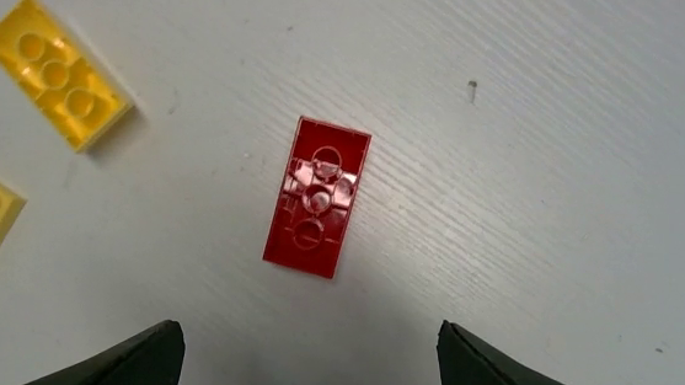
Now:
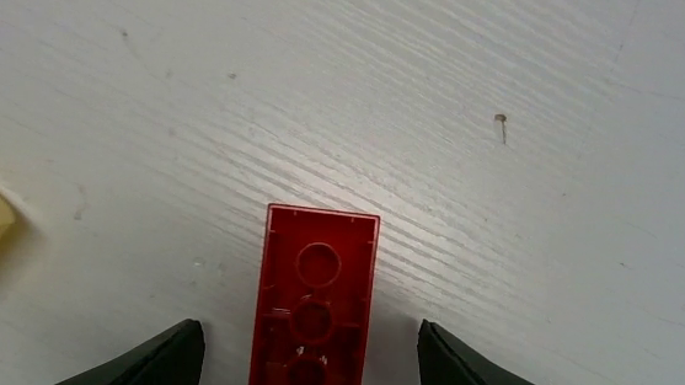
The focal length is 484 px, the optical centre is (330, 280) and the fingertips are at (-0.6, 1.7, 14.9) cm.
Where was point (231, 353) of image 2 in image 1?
[260, 219]
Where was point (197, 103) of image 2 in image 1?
[262, 45]
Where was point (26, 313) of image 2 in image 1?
[128, 172]
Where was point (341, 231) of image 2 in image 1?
[344, 141]
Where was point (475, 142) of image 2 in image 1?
[451, 98]
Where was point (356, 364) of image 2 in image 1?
[340, 232]
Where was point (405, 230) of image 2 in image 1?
[392, 154]
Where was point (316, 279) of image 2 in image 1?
[323, 171]
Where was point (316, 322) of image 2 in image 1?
[319, 200]
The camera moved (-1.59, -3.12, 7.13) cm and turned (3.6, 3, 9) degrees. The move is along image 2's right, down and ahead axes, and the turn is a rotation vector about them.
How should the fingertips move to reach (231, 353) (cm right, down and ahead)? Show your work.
Match in image 1: (260, 219)
Lens distortion: small
With the camera's turn undone = (260, 219) rotated by (-3.6, -3, -9) degrees = (228, 263)
Parallax in y = 263 - 353 = -90 px
Pixels from centre = 263 - 280 = -17 px
Depth = (focal length × move down - pixels from centre × move ahead) / parallax = (484 × (-3.12) - (-17) × 7.13) / (-90) = (-1510.08 - (-121.21)) / (-90) = -1388.87 / (-90) = 15.4 cm
Right of the camera = (x - centre x) × depth / focal length = (231 - 330) × 15.4 / 484 = -3.2 cm
Down from the camera = (y - centre y) × depth / focal length = (353 - 280) × 15.4 / 484 = 2.3 cm
From the fingertips = (right, down, depth) - fingertips = (-3.2, 2.3, 15.4) - (-0.6, 1.7, 14.9) = (-2.6, 0.6, 0.5) cm
Between the fingers? maybe
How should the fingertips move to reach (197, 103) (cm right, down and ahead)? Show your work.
Match in image 1: (262, 45)
Lens distortion: small, but there's too little parallax to triangulate reliably
Estimated depth ≈ 15.4 cm
Right of the camera = (x - centre x) × depth / focal length = (197 - 330) × 15.4 / 484 = -4.2 cm
Down from the camera = (y - centre y) × depth / focal length = (103 - 280) × 15.4 / 484 = -5.6 cm
From the fingertips = (right, down, depth) - fingertips = (-4.2, -5.6, 15.4) - (-0.6, 1.7, 14.9) = (-3.6, -7.3, 0.5) cm
Between the fingers? no
